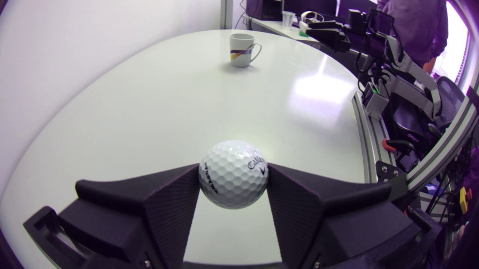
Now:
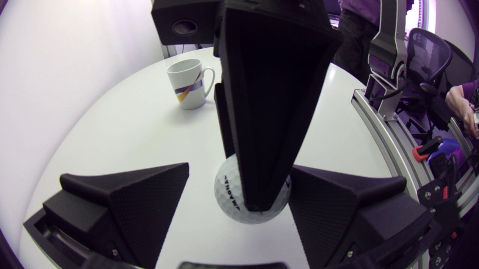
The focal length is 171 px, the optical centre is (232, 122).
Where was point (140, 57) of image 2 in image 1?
[199, 21]
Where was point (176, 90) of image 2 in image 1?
[232, 50]
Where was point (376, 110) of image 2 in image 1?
[365, 107]
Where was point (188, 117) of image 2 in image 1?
[234, 73]
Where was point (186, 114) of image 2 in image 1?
[233, 70]
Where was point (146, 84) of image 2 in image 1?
[204, 42]
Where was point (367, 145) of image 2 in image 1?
[350, 127]
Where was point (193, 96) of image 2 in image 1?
[242, 58]
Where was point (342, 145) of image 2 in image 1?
[331, 118]
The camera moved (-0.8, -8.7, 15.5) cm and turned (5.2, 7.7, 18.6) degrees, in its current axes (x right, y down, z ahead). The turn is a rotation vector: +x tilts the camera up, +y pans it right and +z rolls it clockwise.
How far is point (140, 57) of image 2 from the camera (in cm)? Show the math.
Match in image 1: (199, 21)
Lens distortion: too large to triangulate
Depth by eye: about 85.3 cm
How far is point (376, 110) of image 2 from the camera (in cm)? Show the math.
Match in image 1: (365, 107)
Lens distortion: too large to triangulate
Depth by eye: about 25.4 cm
